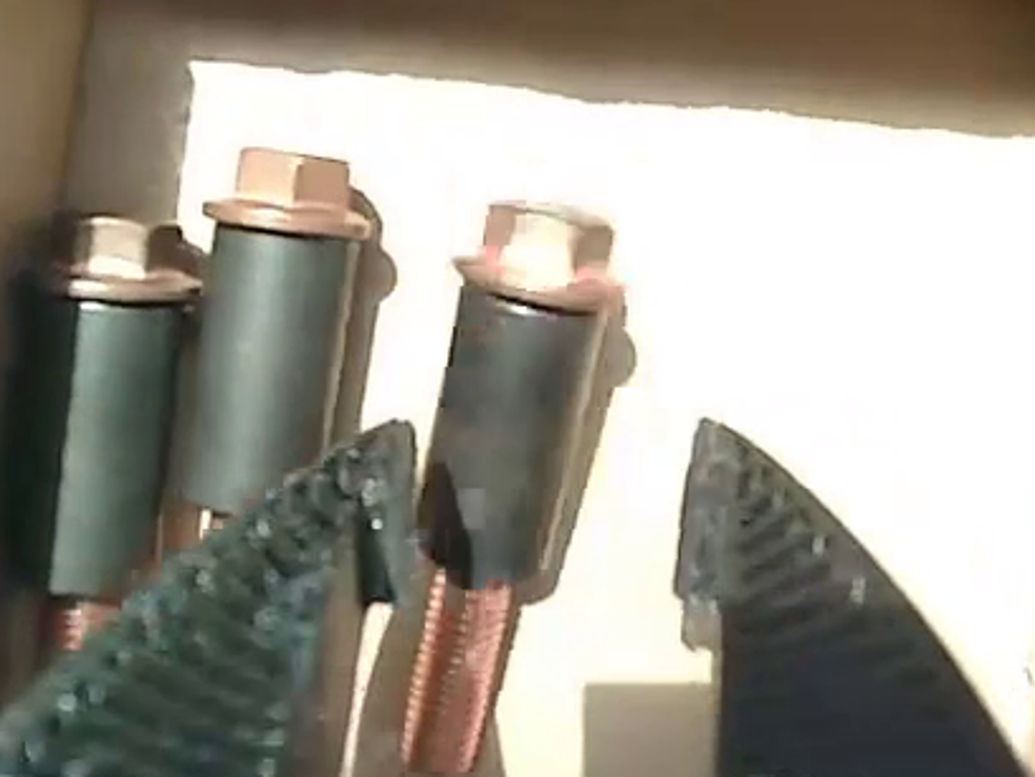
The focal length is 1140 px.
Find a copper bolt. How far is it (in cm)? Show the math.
Pixel: (466, 639)
Edges: (413, 668), (500, 686)
Size in the image = sqrt((500 - 413)**2 + (686 - 668)**2) = 89 px
Actual size ~ 1.1 cm
Depth = focal length * actual size / size in the image = 1140 * 1.1 / 89 = 14.1 cm
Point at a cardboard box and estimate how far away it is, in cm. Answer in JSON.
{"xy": [917, 94], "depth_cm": 15.9}
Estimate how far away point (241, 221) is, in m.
0.131
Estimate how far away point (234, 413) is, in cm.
13.4
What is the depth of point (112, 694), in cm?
8.6
